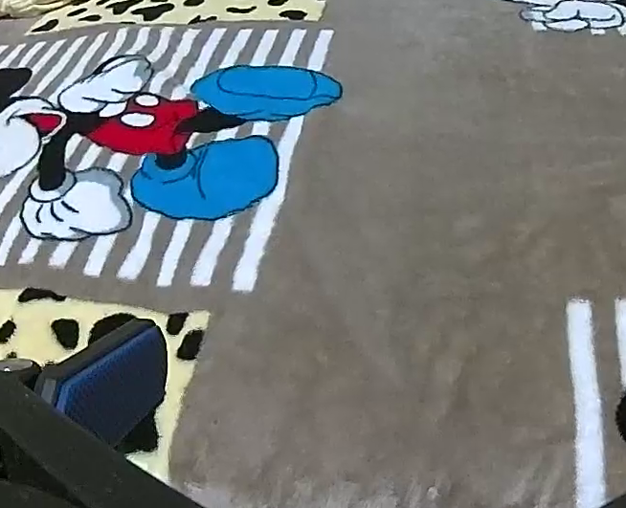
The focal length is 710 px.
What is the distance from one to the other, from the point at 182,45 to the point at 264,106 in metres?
0.129

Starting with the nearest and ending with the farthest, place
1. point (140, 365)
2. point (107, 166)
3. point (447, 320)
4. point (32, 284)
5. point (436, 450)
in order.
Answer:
point (140, 365) < point (436, 450) < point (447, 320) < point (32, 284) < point (107, 166)

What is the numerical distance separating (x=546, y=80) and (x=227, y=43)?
0.823 ft

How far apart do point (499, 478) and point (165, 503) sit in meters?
0.224

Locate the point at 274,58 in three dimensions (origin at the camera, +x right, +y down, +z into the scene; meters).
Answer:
(-0.031, -0.145, 0.521)

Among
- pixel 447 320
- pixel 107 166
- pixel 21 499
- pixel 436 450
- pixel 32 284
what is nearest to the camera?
pixel 21 499

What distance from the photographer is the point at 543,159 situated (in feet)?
1.291

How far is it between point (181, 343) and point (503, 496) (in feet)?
0.533

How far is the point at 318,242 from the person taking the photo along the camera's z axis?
37.1 cm

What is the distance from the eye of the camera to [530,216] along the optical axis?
361 mm

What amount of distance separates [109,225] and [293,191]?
108mm

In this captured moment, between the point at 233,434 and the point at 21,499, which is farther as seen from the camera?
the point at 233,434

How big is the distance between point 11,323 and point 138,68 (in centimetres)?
25.4

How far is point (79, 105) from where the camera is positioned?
1.656 ft

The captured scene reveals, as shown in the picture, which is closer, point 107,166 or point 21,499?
point 21,499

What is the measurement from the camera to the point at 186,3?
2.024 ft

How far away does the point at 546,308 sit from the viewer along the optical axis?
319 millimetres

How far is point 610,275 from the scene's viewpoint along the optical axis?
1.068ft

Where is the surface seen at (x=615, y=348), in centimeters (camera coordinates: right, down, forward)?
(13.3, 4.5, 29.6)

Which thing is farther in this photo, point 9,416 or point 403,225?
point 403,225

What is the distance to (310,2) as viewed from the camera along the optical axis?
1.934 ft

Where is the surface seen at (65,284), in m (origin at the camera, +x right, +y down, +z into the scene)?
(-0.134, 0.019, 0.370)

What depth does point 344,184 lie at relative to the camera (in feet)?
1.319
